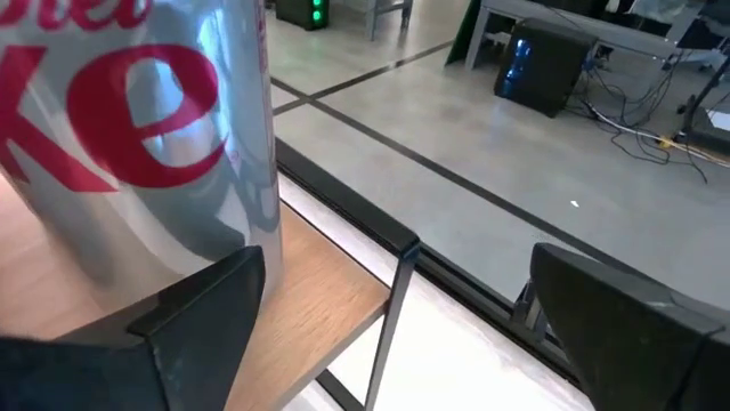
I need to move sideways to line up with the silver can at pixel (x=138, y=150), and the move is 57 mm to the left.
